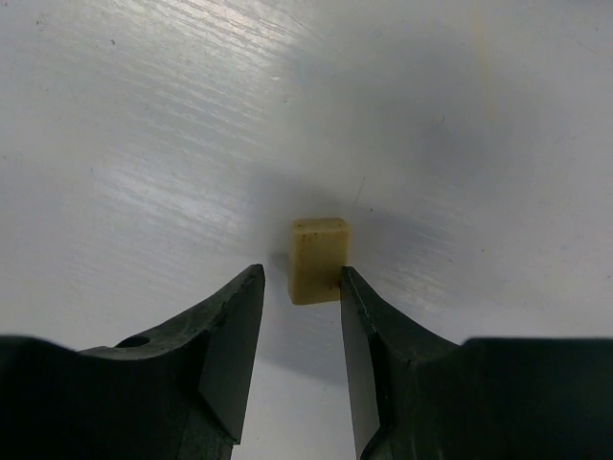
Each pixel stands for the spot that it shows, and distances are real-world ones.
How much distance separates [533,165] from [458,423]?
134mm

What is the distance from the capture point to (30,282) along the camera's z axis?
164 mm

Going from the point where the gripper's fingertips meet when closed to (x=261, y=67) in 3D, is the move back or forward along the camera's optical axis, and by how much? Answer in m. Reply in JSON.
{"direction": "back", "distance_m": 0.019}

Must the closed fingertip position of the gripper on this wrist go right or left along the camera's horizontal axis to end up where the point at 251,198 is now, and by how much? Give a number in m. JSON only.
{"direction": "left", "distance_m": 0.019}

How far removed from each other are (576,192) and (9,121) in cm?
21.8

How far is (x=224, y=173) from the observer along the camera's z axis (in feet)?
0.476

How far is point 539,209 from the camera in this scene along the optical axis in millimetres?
150

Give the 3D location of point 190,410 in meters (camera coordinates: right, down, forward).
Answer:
(-0.022, 0.032, 0.066)

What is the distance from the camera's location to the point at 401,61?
130 millimetres

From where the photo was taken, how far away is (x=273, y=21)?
12.5cm

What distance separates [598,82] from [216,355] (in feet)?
0.503

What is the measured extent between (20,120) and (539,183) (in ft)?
0.652

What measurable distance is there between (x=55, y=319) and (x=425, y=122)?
18.3 cm

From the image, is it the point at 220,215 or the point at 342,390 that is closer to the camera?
the point at 220,215

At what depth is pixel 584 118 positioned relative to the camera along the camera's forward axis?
136 mm

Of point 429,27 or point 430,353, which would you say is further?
point 429,27

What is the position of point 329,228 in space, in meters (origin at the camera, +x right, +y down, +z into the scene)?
(0.005, 0.000, 0.144)

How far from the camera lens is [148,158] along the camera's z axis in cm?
14.3

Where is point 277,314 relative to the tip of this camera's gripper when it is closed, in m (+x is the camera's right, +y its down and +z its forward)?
(-0.011, 0.020, 0.020)

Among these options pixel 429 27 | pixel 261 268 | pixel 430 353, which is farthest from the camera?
pixel 261 268

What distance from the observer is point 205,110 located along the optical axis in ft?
0.447

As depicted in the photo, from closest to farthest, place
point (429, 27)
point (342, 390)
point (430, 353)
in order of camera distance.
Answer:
point (430, 353), point (429, 27), point (342, 390)

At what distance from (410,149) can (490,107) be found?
0.104 feet

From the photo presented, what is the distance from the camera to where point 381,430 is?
6.6 centimetres

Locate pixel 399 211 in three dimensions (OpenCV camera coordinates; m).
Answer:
(0.034, -0.006, 0.150)

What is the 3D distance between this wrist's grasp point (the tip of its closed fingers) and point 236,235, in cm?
3.1
